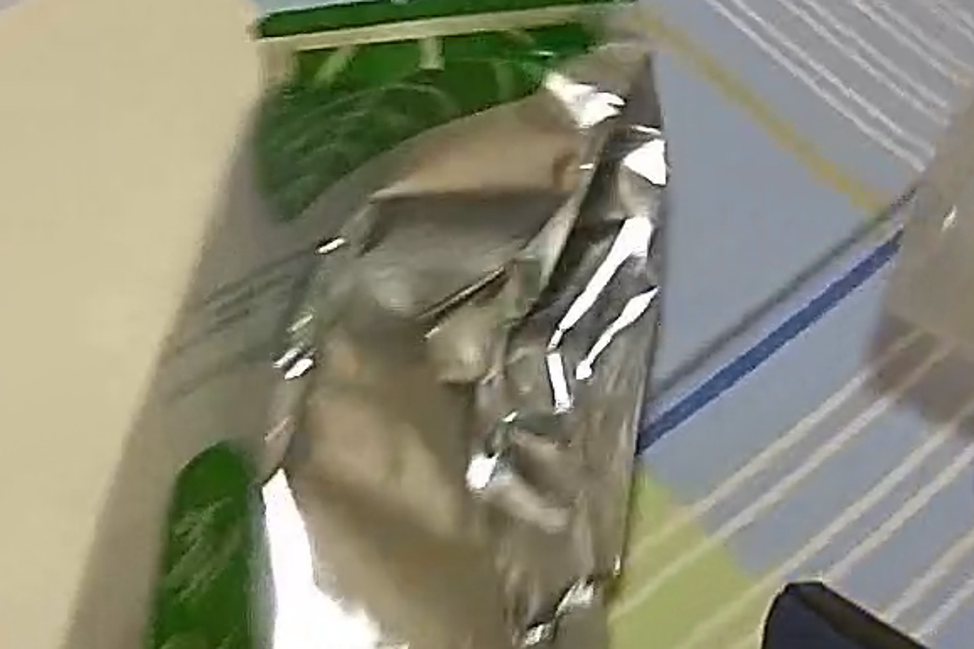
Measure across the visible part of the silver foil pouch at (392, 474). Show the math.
True size ≈ 7.6 cm
Endpoints: (128, 445), (629, 500)
Size in the image = √((629 - 128)² + (500 - 445)²) = 504 px
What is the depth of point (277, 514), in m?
0.161
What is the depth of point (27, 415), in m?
0.222
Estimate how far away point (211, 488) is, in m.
0.166
